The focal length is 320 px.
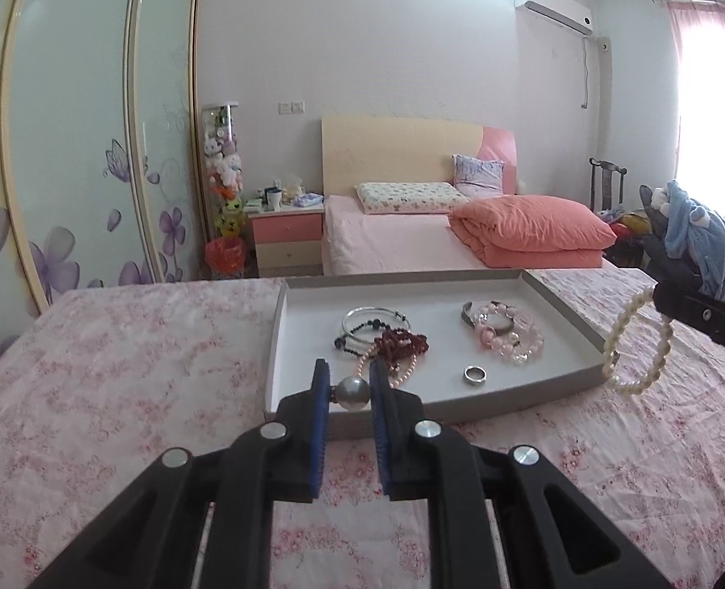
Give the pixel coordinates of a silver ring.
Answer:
(475, 373)

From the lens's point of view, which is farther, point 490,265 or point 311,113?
point 311,113

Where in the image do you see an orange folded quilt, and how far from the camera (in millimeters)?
(529, 230), 1137 millimeters

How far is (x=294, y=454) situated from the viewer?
70 millimetres

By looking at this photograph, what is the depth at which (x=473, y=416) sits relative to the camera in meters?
0.227

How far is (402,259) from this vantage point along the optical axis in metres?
1.284

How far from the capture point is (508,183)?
7.240 feet

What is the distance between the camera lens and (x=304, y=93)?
6.055 ft

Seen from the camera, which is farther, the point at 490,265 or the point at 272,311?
the point at 490,265

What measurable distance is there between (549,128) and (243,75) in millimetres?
2465

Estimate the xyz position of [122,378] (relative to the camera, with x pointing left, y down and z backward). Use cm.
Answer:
(24.2, 8.6, -25.1)

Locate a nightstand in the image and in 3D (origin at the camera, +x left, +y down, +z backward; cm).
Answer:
(284, 236), at (48.1, -36.0, -194.2)

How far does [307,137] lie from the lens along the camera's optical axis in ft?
6.547

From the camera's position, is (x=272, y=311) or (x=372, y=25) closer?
(x=272, y=311)

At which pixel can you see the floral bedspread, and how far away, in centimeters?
(114, 419), 20.6 centimeters

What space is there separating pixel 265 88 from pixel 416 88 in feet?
3.439

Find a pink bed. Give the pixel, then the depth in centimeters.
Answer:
(402, 240), 146.2 centimeters

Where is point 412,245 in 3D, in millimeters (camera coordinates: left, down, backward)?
(-226, -219, -1423)

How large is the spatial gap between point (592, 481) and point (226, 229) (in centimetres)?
219.9

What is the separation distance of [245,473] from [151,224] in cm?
162.0

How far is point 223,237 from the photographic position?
1.978 meters

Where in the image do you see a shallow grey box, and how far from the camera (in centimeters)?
(550, 392), 23.3 centimeters

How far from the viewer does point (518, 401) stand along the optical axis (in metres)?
0.229
